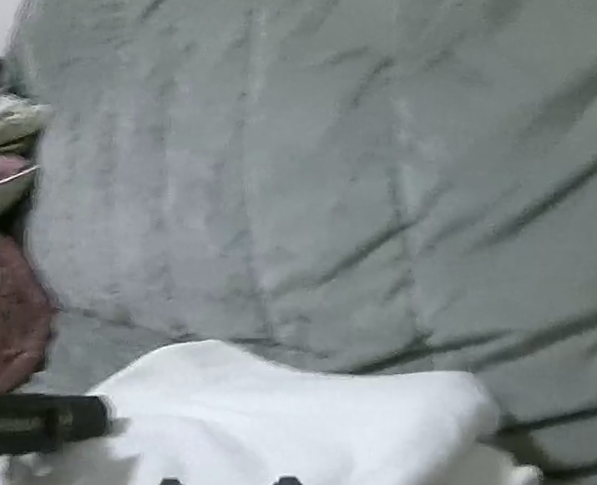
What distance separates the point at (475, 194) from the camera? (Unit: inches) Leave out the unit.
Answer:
9.8
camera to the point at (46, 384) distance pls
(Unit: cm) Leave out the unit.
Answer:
91.5
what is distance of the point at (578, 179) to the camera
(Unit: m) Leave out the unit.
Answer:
0.212
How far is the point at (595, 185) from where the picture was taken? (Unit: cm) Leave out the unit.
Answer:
20.5
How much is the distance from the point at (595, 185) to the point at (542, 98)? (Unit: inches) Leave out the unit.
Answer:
1.5
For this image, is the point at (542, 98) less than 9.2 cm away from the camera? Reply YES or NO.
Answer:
NO
